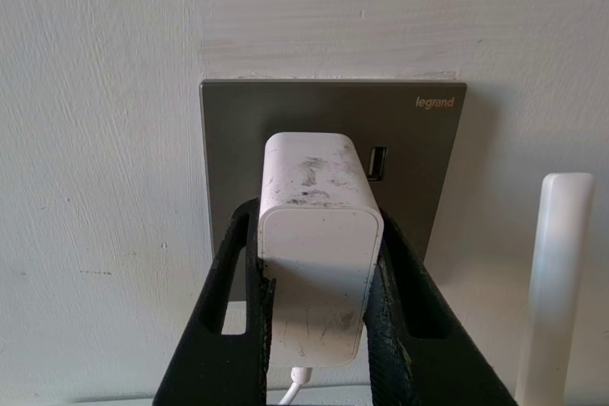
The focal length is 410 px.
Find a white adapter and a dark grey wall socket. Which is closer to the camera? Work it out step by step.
White adapter: pixel (320, 221), depth ~ 9.5 cm
Dark grey wall socket: pixel (395, 116), depth ~ 13.3 cm
Comparison: 9.5 < 13.3
Closer to the camera: white adapter
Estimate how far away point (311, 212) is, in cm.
9.4
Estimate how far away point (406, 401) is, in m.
0.07
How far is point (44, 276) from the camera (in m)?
0.17
